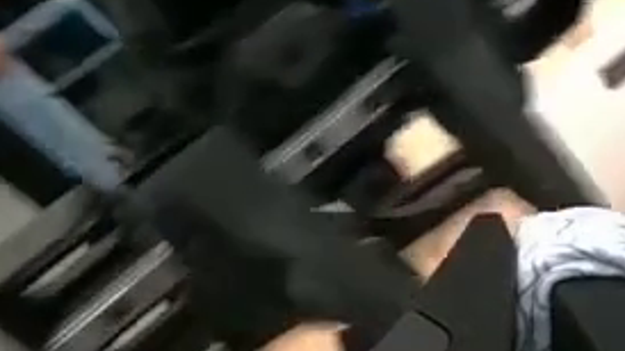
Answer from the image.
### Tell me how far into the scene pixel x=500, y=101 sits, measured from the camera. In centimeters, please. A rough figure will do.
Roughly 15 cm

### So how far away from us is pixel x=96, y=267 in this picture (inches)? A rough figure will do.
Roughly 8 in

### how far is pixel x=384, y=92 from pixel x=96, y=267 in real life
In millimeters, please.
Roughly 85 mm

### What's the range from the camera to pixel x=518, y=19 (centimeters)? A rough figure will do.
Roughly 22 cm

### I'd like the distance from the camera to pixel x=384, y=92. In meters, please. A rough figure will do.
Roughly 0.20 m

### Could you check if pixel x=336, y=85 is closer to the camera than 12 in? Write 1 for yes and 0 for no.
1

